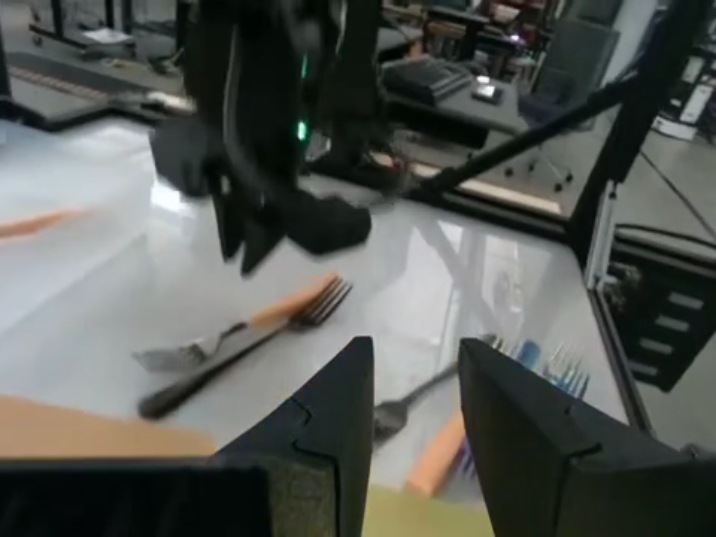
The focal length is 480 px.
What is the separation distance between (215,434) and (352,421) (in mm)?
271

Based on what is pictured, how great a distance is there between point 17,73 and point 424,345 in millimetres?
4020

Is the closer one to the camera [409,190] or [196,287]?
[196,287]

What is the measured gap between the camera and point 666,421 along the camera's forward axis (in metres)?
1.71

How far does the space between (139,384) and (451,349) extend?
25.1cm

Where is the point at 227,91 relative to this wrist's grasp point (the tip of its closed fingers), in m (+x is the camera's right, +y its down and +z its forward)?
(-0.081, -0.112, 0.144)

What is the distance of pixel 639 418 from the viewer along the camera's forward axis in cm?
40.0

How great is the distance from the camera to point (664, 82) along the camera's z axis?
1.832ft

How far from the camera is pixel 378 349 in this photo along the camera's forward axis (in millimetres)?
409

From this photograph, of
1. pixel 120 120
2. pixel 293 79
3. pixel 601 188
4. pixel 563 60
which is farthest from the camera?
pixel 563 60

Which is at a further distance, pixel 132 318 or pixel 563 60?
pixel 563 60

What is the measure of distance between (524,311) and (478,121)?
597 millimetres

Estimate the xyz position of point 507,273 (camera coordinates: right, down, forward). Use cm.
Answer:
(18.0, 0.6, 57.2)

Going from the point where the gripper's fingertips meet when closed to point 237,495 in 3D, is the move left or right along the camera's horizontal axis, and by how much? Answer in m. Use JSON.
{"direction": "left", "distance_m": 0.023}

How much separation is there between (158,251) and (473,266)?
343 mm

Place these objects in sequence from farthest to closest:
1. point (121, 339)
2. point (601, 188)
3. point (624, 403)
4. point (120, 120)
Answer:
point (120, 120)
point (601, 188)
point (624, 403)
point (121, 339)

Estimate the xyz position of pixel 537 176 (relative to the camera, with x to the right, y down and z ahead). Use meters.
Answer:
(1.308, -0.666, 3.471)

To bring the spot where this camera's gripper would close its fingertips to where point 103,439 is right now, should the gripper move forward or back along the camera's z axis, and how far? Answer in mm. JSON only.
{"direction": "forward", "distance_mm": 114}

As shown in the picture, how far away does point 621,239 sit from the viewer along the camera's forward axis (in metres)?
0.70

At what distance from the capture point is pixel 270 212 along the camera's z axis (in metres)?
0.34

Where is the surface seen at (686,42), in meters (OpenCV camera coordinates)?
(0.373, -0.256, 0.533)

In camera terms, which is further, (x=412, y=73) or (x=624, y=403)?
(x=412, y=73)

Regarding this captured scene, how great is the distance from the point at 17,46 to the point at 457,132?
4.25m

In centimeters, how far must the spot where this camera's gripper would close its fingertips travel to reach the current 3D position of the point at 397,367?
29.4

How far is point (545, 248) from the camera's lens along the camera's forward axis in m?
0.66

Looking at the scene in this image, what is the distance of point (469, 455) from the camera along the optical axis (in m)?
0.33

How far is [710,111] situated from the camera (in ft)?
16.73
